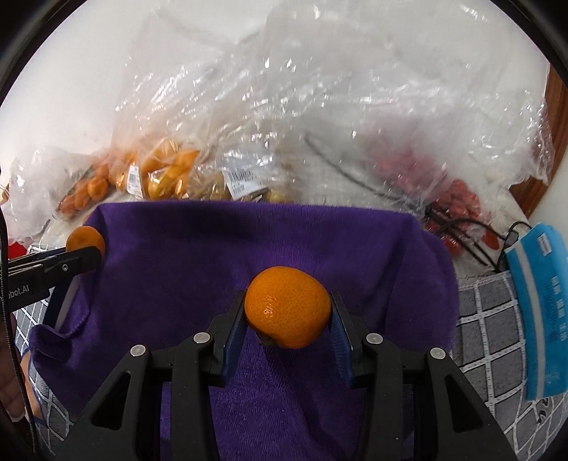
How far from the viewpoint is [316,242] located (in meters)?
0.156

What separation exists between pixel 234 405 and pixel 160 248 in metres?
0.146

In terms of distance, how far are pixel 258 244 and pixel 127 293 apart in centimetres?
12.9

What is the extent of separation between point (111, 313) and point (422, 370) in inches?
8.71

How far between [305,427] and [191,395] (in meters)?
0.088

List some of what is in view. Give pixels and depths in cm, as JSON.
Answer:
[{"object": "purple towel", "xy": [249, 241], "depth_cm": 16.8}]

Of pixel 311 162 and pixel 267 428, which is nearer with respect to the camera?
pixel 267 428

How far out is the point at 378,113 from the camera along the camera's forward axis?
4.25 inches

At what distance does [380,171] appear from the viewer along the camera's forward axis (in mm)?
155

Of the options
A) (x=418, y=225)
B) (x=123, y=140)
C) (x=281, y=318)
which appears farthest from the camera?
(x=123, y=140)

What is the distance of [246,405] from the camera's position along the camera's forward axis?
104 mm

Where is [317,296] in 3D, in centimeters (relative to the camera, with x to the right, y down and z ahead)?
(1.3, 2.4, 9.4)

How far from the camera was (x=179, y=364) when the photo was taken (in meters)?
0.057

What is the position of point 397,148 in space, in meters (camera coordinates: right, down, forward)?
(0.076, -0.064, 0.127)

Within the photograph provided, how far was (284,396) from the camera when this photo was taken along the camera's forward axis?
10.5cm

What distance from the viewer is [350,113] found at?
0.116 meters

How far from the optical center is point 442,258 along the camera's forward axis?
124 millimetres

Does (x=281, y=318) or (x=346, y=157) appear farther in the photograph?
(x=346, y=157)
